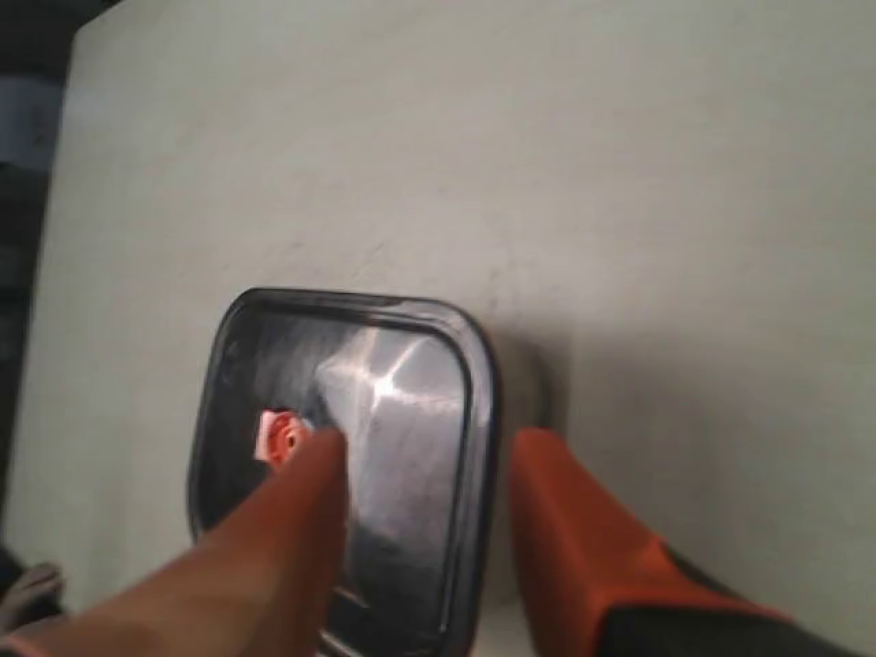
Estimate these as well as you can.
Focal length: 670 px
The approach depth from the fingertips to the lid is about 15.5cm.
